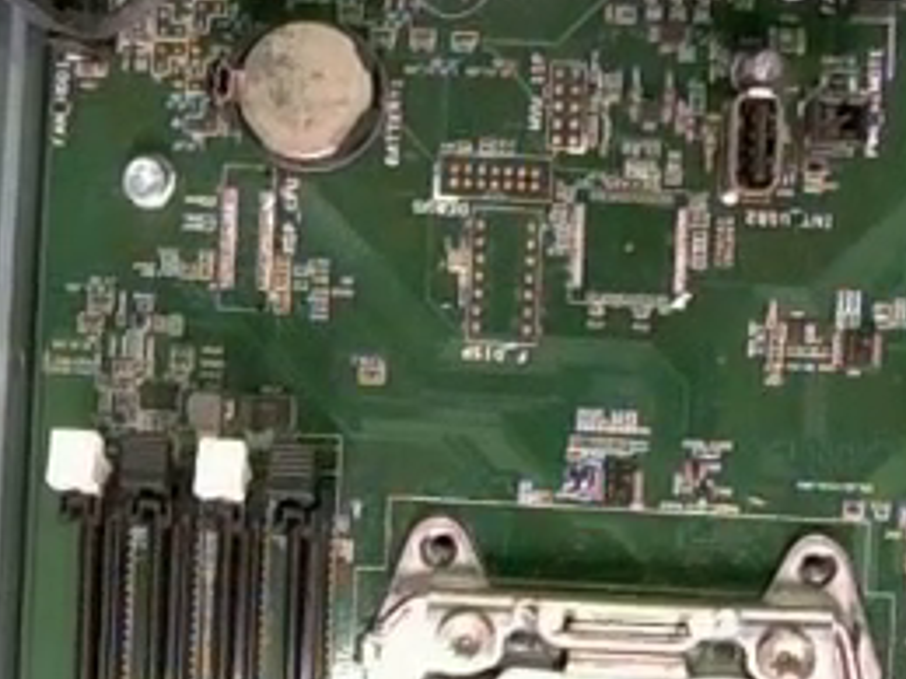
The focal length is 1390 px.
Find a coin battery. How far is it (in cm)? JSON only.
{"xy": [313, 92], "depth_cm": 20.1}
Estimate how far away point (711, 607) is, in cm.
20.1
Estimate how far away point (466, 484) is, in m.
0.207
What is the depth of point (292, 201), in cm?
20.7
